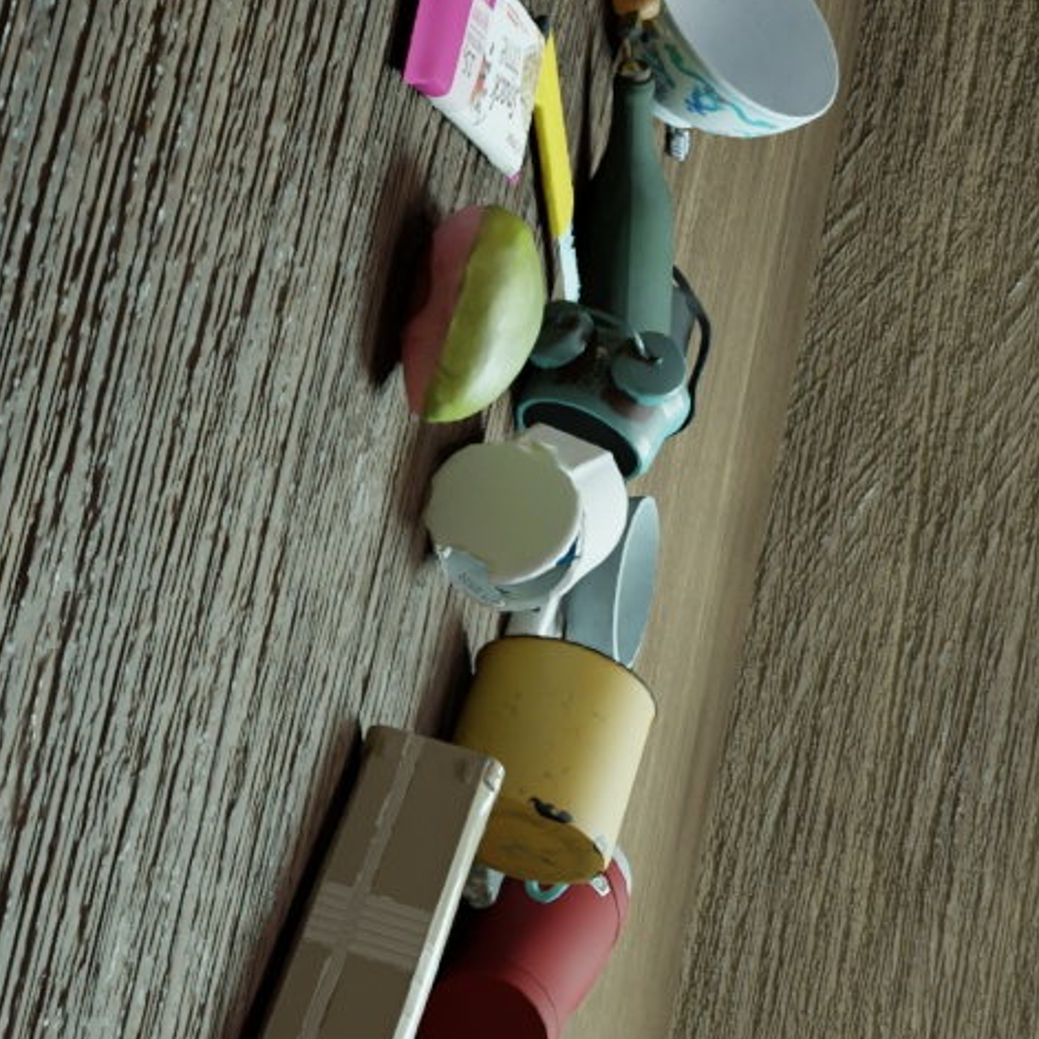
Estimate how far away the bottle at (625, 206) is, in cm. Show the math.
Endpoints: (625, 76), (630, 331)
Actual span ≈ 14.4 cm
Span in the image = √((630 - 625)² + (331 - 76)²) = 255 px
Focal length ≈ 2020 px
Distance from the camera = focal length · actual span / span in the image = 2020 · 14.4 / 255 = 114.1 cm
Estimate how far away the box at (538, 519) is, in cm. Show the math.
Endpoints: (423, 515), (630, 515)
Actual span ≈ 9.6 cm
Span in the image = 630 - 423 = 207 px
Distance from the camera = focal length · actual span / span in the image = 2020 · 9.6 / 207 = 93.7 cm
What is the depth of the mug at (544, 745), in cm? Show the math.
Endpoints: (550, 637), (550, 884)
Actual span ≈ 12.8 cm
Span in the image = 884 - 637 = 247 px
Distance from the camera = focal length · actual span / span in the image = 2020 · 12.8 / 247 = 104.7 cm
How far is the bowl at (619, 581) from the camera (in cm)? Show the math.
Endpoints: (652, 498), (585, 647)
Actual span ≈ 9.8 cm
Span in the image = √((652 - 585)² + (647 - 498)²) = 163 px
Distance from the camera = focal length · actual span / span in the image = 2020 · 9.8 / 163 = 121.4 cm
